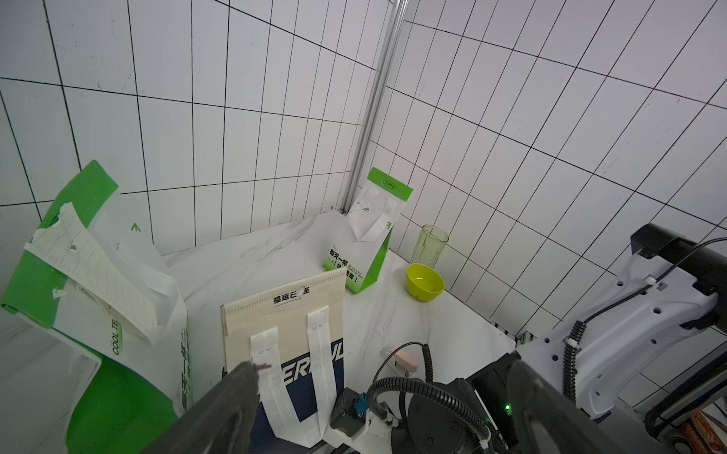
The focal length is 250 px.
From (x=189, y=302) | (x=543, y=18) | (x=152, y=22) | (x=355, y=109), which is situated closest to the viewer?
(x=152, y=22)

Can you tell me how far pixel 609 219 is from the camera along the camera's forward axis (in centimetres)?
58.1

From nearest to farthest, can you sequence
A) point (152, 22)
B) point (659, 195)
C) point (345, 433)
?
1. point (345, 433)
2. point (152, 22)
3. point (659, 195)

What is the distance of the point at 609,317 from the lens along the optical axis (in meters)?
0.263

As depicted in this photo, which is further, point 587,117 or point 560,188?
point 560,188

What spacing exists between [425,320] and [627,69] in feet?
2.149

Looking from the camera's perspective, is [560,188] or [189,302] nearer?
[189,302]

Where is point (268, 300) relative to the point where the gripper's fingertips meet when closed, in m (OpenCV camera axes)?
(-0.094, 0.008, 0.126)

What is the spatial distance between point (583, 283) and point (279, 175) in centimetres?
82.8

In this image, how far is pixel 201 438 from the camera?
2.65 inches

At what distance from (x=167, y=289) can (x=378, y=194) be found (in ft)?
1.369

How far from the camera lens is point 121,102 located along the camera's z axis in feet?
1.310

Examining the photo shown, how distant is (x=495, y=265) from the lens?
2.448 ft

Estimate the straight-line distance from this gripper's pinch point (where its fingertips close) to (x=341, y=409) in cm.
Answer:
22.2

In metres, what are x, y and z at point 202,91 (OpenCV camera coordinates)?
(-0.322, -0.238, 0.473)

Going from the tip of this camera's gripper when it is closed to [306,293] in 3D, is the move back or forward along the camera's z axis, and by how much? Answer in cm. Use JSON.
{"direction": "forward", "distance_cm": 15.2}

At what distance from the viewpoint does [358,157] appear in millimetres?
926

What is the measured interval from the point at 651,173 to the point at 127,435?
0.926 m

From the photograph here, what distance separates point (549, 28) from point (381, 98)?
1.492 feet

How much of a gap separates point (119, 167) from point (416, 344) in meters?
0.640

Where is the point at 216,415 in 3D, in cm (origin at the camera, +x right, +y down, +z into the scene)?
(-4.6, 5.0, 7.3)

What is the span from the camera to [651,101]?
0.505m

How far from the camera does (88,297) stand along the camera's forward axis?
0.206m

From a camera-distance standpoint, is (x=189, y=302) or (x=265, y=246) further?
(x=265, y=246)

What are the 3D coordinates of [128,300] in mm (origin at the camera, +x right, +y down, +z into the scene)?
(-242, 66, 249)

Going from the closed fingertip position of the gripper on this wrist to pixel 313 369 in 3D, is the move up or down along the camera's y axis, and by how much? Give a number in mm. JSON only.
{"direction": "down", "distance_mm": 88}

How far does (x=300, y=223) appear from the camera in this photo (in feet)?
2.628
